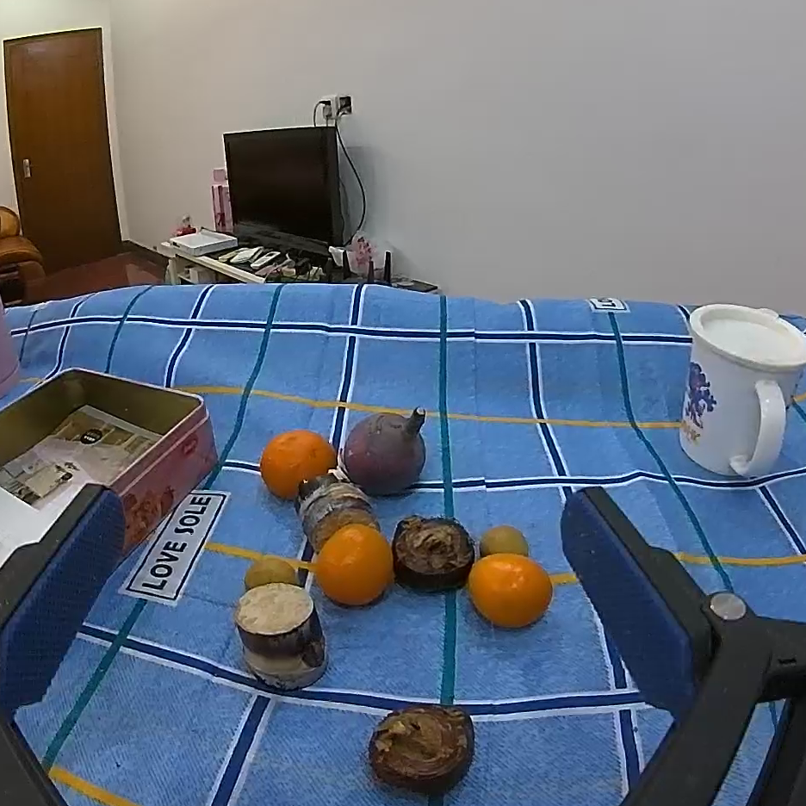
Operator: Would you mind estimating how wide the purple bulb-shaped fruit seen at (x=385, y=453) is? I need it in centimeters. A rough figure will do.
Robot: 5
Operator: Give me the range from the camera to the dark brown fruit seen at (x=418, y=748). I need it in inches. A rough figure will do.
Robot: 6
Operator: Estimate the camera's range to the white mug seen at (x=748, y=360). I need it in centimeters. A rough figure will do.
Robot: 25
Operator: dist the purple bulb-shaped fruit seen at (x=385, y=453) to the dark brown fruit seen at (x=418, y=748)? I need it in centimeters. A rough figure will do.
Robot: 18
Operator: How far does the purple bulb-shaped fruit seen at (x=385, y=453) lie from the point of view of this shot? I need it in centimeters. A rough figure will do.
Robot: 30
